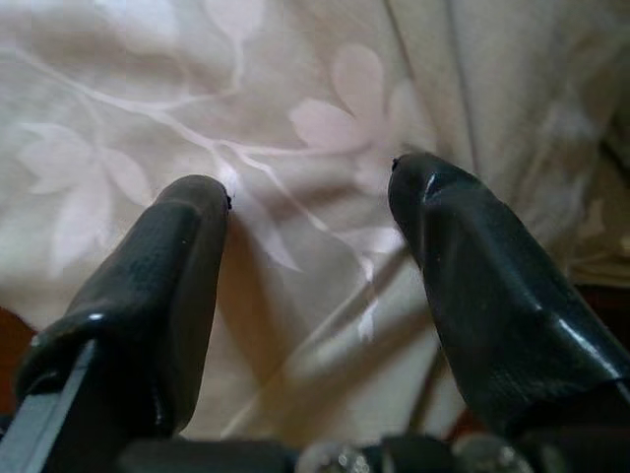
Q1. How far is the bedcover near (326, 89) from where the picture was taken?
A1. The camera is 10.2 centimetres from the bedcover near (326, 89).

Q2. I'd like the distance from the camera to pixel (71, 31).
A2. Its depth is about 10.6 centimetres.

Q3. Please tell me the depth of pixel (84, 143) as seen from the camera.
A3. That's 11.2 centimetres.

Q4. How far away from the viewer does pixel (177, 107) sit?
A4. Depth: 10.6 centimetres.

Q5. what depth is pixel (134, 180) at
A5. It's 11.1 centimetres away.

